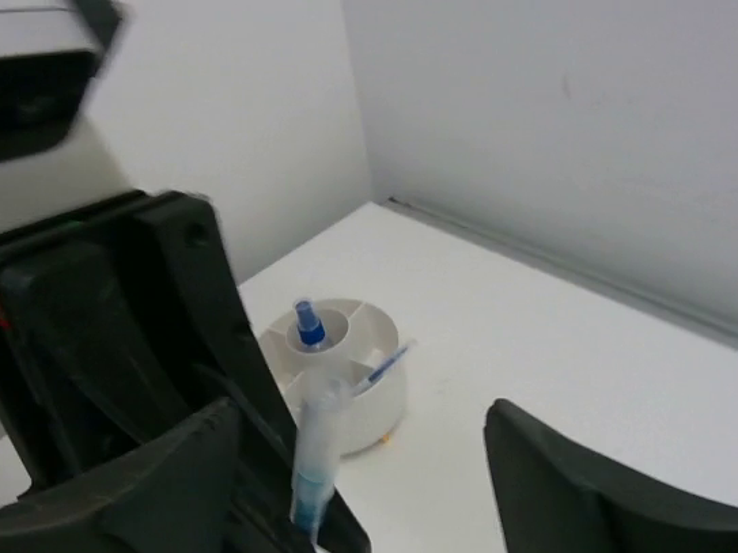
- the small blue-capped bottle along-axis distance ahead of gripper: 23.1 centimetres
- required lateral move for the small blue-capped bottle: left
